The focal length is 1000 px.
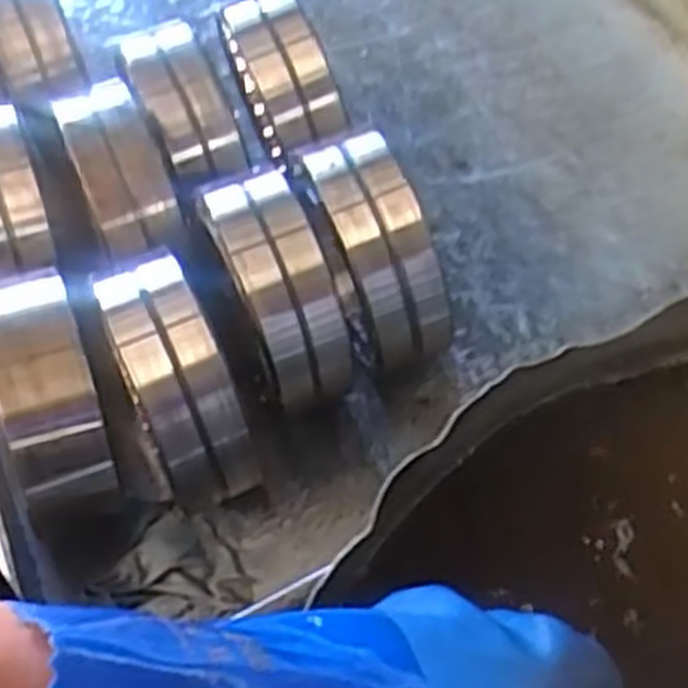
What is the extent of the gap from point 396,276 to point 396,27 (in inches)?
14.96

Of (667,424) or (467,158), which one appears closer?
(667,424)

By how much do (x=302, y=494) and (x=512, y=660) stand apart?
38.0 cm

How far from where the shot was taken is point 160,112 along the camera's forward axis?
2.461 feet

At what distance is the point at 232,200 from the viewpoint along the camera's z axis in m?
0.68

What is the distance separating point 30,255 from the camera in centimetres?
70.6

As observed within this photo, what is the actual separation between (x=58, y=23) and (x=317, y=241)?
28.7 cm

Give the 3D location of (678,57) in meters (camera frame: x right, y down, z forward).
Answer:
(0.302, -0.259, 0.907)

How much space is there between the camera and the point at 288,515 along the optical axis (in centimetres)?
70.6

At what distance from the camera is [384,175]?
684 millimetres

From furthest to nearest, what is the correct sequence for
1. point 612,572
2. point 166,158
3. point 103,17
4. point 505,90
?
point 103,17 > point 505,90 > point 166,158 > point 612,572

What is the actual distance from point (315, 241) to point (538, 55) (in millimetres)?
371

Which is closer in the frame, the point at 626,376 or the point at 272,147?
the point at 626,376

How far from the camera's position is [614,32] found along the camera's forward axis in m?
0.93

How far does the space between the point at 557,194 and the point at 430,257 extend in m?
0.21

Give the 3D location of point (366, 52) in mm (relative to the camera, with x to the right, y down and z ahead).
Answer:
(21, -275, 944)

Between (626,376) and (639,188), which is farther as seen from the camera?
(639,188)

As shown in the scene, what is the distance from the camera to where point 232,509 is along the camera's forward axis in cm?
70.4

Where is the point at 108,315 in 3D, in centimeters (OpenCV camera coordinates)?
(-15.1, -1.8, 63.7)

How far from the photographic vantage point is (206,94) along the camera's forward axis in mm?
754

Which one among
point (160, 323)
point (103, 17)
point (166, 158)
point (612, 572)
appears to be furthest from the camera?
point (103, 17)

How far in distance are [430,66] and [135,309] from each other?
434 millimetres

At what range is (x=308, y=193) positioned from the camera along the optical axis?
2.271 feet
